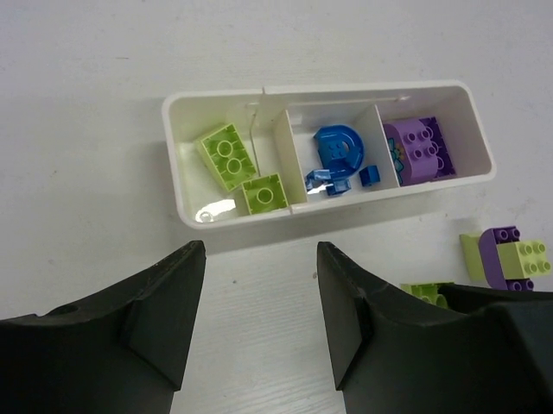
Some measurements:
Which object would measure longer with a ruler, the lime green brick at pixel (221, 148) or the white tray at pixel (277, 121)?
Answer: the white tray
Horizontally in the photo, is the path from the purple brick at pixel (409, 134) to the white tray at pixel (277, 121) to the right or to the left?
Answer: left
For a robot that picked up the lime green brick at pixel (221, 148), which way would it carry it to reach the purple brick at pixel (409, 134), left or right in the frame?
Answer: right
